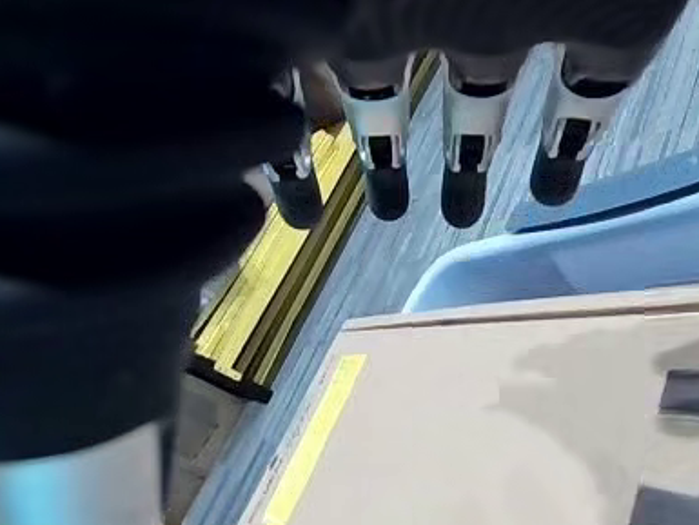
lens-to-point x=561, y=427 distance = 0.192 metres
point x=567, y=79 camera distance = 0.107 metres
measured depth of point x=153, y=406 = 0.068 metres
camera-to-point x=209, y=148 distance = 0.058 metres
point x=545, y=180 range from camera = 0.147 metres
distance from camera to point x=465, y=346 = 0.262 metres
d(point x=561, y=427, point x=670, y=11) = 0.149 metres
